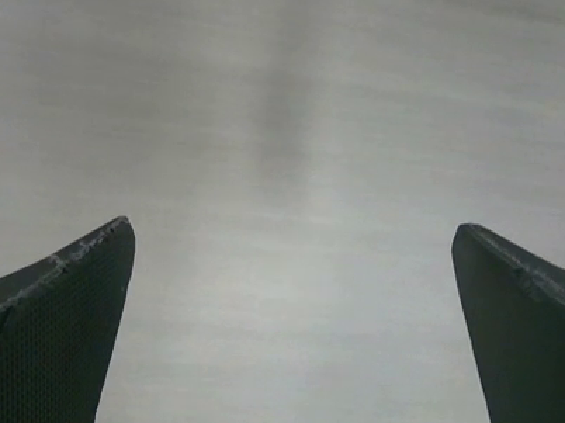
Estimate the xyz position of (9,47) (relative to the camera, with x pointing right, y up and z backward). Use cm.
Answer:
(-14.9, 9.0, -30.0)

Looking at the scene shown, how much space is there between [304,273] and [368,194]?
0.205 feet

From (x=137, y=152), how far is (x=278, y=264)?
0.107m

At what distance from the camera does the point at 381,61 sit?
32.6cm

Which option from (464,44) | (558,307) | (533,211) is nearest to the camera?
(558,307)

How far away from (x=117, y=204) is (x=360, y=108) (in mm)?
153

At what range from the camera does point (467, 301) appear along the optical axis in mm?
138

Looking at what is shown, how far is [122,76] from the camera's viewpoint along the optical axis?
310 mm

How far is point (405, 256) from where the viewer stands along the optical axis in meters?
0.348

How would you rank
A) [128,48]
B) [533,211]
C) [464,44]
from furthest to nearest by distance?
1. [533,211]
2. [464,44]
3. [128,48]

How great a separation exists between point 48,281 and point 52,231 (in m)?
0.234

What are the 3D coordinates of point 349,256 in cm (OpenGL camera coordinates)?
(4.2, -2.7, -34.4)

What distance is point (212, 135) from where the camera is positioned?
1.054 feet

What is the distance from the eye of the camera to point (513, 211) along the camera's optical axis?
352 millimetres

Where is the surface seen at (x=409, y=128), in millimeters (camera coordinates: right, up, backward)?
(79, 51, -335)

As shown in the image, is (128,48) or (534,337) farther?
(128,48)

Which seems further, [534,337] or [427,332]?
[427,332]

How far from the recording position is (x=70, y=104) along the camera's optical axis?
309 millimetres

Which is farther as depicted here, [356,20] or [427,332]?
[427,332]

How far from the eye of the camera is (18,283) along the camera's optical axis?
0.336ft

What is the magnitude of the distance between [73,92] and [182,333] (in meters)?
0.153

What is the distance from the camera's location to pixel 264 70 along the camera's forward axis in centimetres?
31.9

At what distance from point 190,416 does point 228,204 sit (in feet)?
0.435
